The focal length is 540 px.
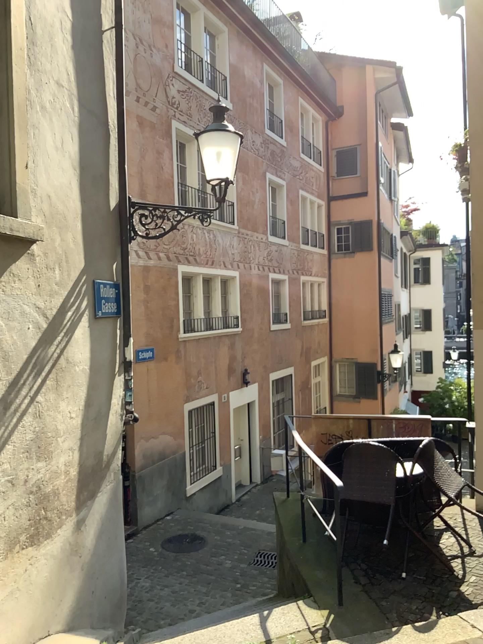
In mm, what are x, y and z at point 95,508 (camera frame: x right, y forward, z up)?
(-1218, 4445, -1559)

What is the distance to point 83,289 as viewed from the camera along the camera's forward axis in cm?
413

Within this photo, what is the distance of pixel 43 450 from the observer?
3551mm

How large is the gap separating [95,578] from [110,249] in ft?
9.25

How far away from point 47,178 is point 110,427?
7.18 ft

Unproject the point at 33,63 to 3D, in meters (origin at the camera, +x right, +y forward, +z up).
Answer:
(-1.38, 3.51, 1.69)

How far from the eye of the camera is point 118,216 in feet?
15.7

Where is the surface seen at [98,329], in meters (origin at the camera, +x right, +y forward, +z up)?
(-1.19, 4.41, -0.08)

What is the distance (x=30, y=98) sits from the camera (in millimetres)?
3457

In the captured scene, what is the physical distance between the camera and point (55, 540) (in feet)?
12.2

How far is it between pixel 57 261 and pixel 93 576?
8.73 ft

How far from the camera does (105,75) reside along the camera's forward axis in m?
4.66

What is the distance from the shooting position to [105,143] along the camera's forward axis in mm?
4609

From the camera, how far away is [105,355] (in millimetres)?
4562

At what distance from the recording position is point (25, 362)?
3336 mm
